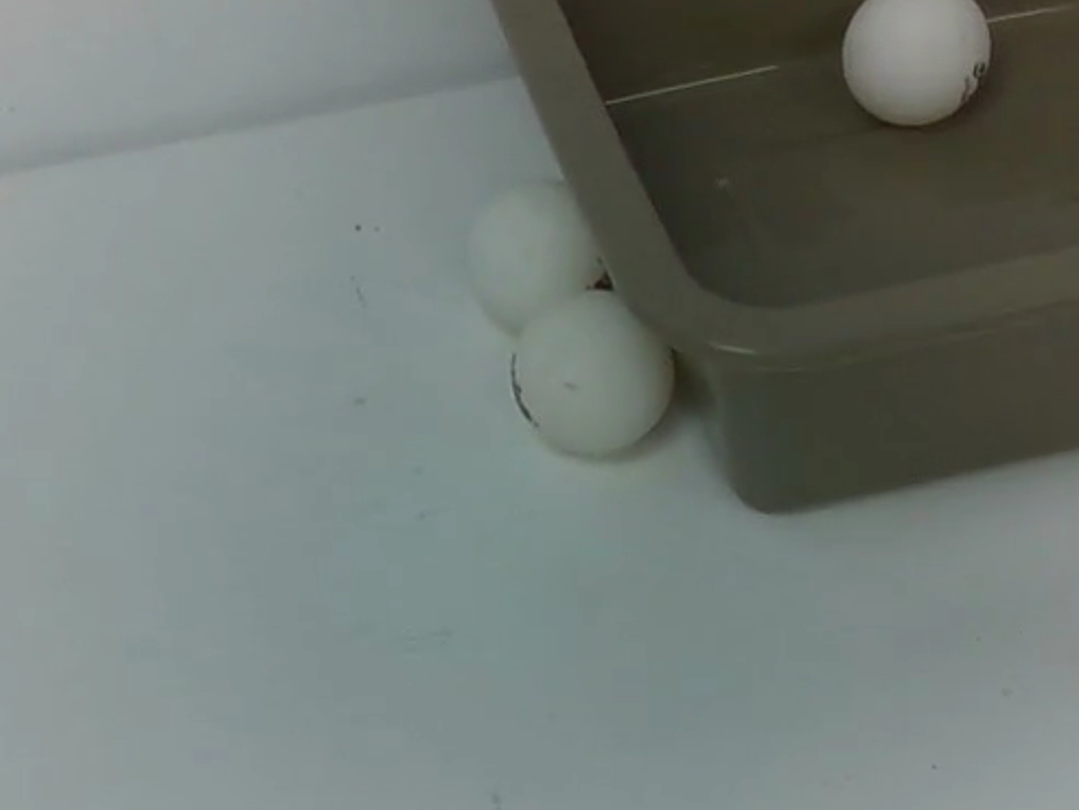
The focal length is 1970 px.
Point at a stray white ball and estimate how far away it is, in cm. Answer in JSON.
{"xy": [920, 31], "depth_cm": 52.8}
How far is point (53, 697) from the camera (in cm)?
45.0
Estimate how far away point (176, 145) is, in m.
0.58
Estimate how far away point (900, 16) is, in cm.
52.9
